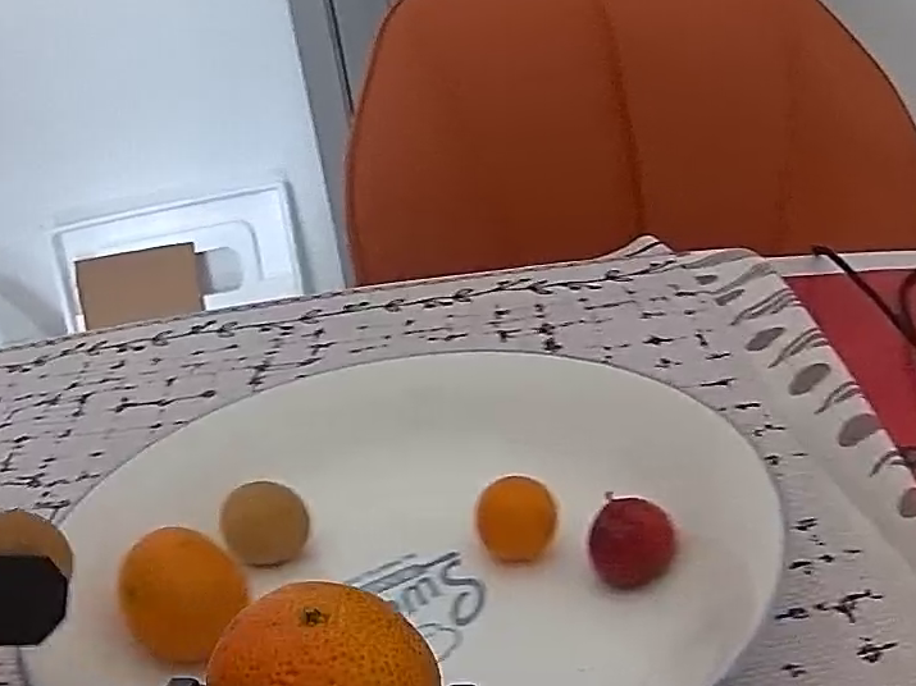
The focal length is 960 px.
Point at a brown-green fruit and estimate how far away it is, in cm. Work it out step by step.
Position in the image: (261, 515)
Endpoints: (220, 524), (309, 524)
Apparent size = 309 − 220 = 89 px
Physical size ≈ 2.7 cm
Depth = focal length × physical size ÷ apparent size = 960 × 2.7 ÷ 89 = 29.1 cm
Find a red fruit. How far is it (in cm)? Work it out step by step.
Position in the image: (632, 544)
Endpoints: (632, 498), (632, 589)
Apparent size = 589 − 498 = 91 px
Physical size ≈ 2.5 cm
Depth = focal length × physical size ÷ apparent size = 960 × 2.5 ÷ 91 = 26.4 cm
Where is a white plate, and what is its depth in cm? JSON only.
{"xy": [390, 452], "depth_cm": 32.3}
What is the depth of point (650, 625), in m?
0.236
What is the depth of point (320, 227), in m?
1.729
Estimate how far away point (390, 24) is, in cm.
69.6
